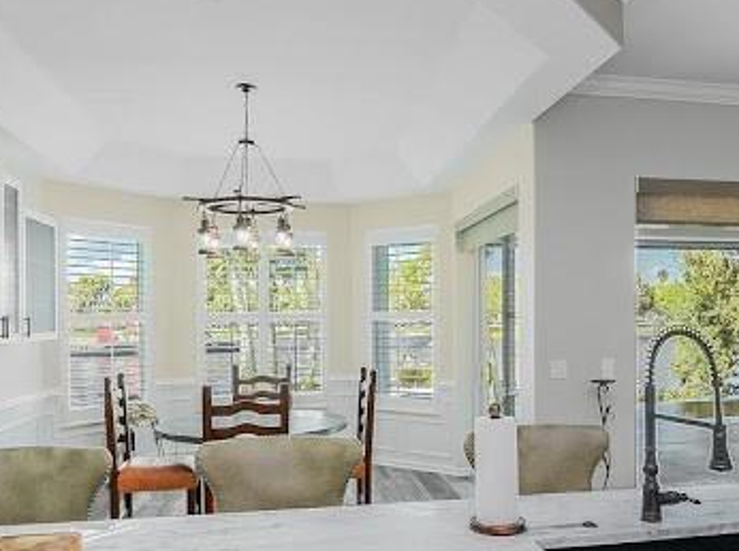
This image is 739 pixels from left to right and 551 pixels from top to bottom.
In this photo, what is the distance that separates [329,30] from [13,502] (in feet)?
8.64

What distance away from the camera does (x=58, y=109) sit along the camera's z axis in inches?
197

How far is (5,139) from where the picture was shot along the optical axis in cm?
478

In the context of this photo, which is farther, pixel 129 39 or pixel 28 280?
pixel 28 280

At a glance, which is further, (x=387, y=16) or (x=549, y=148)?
(x=549, y=148)

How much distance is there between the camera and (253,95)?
491 centimetres

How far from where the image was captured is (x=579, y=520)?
181 cm

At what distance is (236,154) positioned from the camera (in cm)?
656

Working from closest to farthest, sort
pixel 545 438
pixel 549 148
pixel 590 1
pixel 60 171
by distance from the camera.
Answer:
pixel 545 438
pixel 590 1
pixel 549 148
pixel 60 171

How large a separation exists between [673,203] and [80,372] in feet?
16.0

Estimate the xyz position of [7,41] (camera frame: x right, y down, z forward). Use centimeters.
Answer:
(-184, -119, 399)

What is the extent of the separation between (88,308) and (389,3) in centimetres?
416

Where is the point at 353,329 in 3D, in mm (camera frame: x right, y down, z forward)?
(-146, 549, 7207)

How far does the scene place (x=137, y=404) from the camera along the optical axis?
563cm

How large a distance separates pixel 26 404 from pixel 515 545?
478 cm

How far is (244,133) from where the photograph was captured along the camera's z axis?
592 cm

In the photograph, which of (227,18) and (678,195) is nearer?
(227,18)

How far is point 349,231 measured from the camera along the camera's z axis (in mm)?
7246

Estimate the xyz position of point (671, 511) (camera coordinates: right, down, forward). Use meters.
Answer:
(0.82, 0.64, 1.86)

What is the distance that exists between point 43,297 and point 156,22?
2.27 metres

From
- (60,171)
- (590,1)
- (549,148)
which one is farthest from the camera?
(60,171)

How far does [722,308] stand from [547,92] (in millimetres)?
2112

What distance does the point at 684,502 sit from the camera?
193cm
